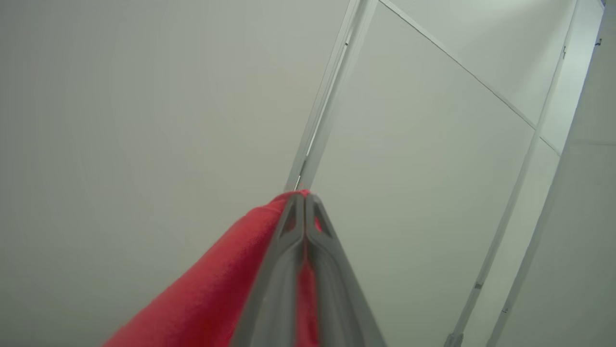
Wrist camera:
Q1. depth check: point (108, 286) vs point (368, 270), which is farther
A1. Point (368, 270)

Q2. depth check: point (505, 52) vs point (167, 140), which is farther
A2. Point (505, 52)

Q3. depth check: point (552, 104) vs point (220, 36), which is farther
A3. Point (552, 104)

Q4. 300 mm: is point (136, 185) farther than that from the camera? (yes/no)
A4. Yes

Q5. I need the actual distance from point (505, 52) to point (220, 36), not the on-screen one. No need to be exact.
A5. 902 mm

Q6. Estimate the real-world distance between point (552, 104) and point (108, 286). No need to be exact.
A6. 1523 mm

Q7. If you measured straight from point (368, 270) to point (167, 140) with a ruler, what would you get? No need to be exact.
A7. 672 mm

